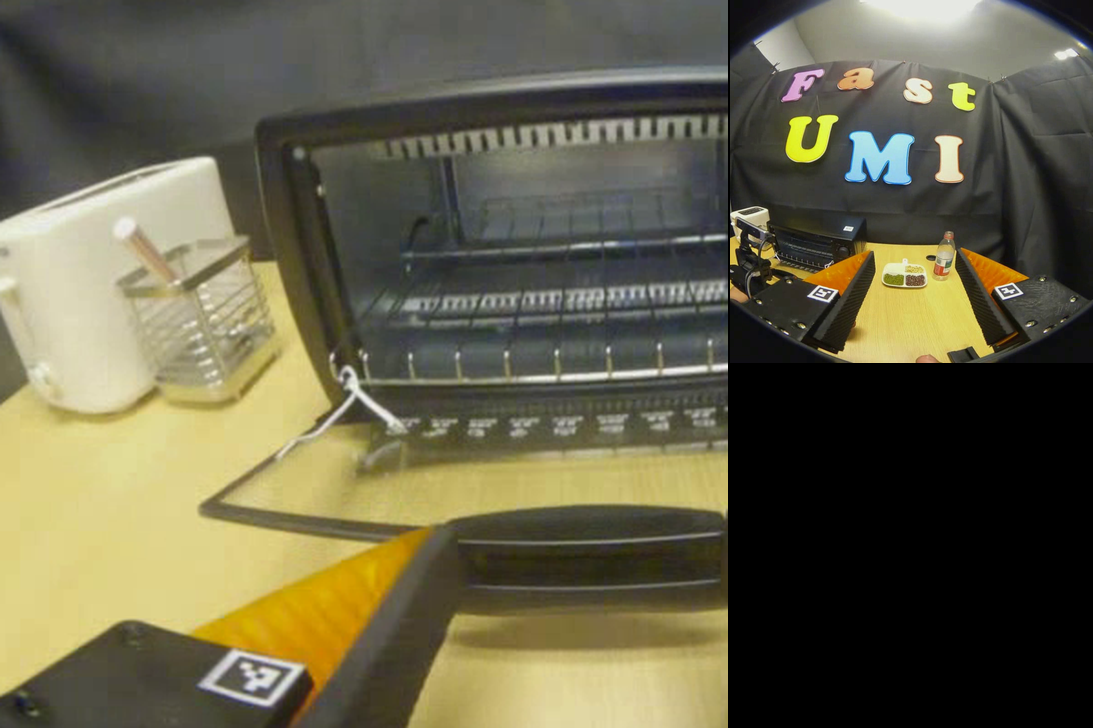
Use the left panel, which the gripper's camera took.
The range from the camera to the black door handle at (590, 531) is 145 mm.
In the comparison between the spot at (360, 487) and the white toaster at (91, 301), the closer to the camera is the spot at (360, 487).
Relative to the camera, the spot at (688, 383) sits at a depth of 270 mm.
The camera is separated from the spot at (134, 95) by 675 mm.
